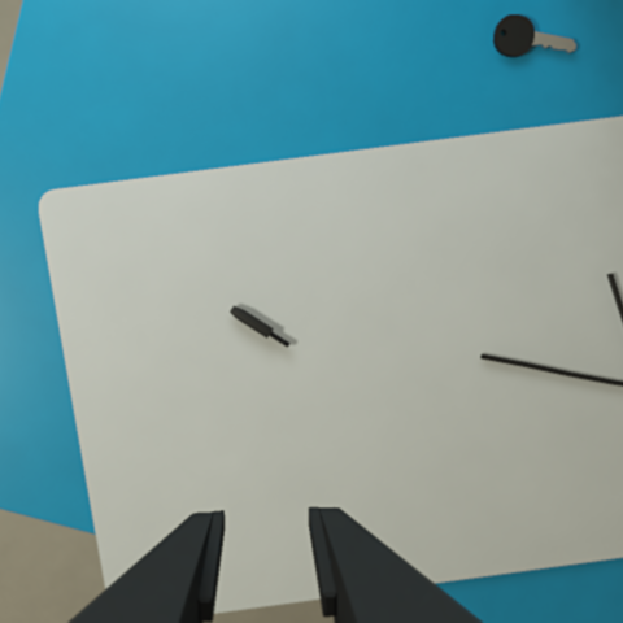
Q1. Along the hand's own axes, what displacement gets it to the key located at (525, 38)? (Unit: meters) No need to be exact. Number only. Use signs: + is left and down and forward.
A1. (-0.16, -0.18, 0.26)

Q2. left shift needed to align gripper with the spot at pixel (197, 332)? (Y/N)
A2. Y

Q3. Tell me whether the jaws would still fall short of the plug located at (256, 325) once pushed 0.6 m along their axis. (Y/N)
A3. N

Q4. Sideways adjustment for the spot at pixel (474, 443)? (Unit: meters) No need to be exact. Number only. Count left as positive.
A4. -0.14

